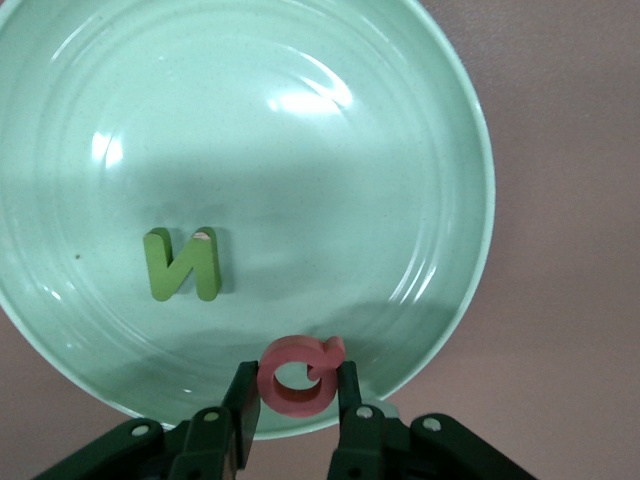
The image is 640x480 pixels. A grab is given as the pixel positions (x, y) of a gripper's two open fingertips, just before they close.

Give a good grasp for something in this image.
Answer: [[126, 264], [243, 264]]

